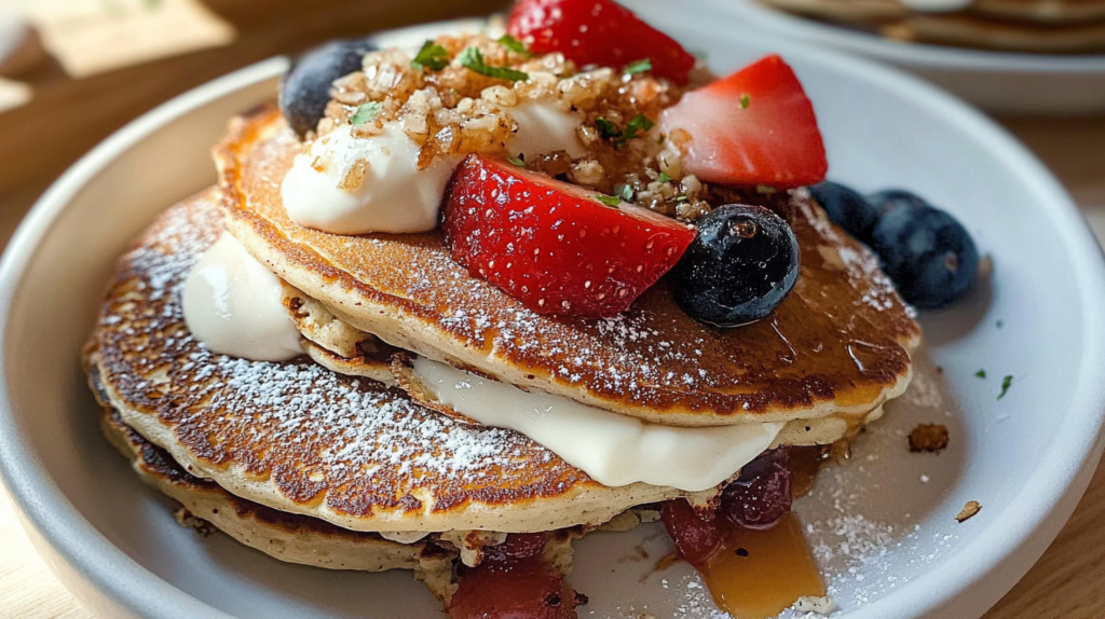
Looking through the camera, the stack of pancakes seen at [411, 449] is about seventeen centimetres away.
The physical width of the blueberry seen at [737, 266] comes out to two centimetres.
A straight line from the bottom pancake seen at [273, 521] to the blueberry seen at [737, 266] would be seven centimetres long.
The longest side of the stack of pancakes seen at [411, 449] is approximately eleven centimetres.
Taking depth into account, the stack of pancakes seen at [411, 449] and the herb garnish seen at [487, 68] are six centimetres apart.
